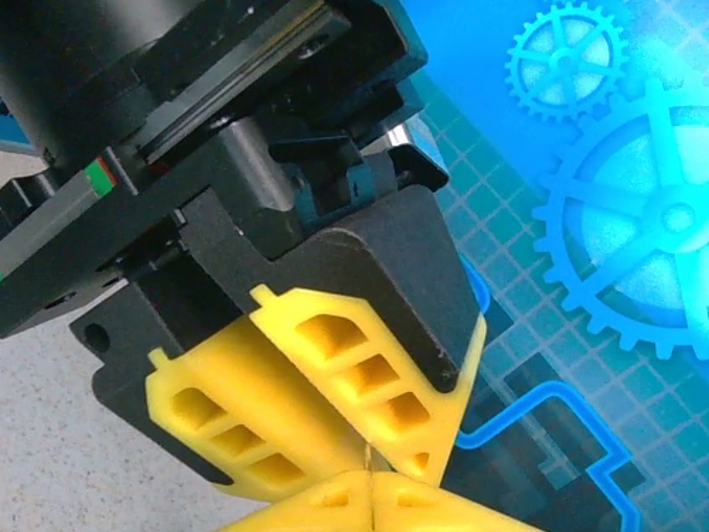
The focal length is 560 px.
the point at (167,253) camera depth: 4.2 inches.
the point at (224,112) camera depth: 3.5 inches.
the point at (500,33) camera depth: 24.9 inches.
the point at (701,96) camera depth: 21.7 inches.
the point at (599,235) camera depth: 23.4 inches.
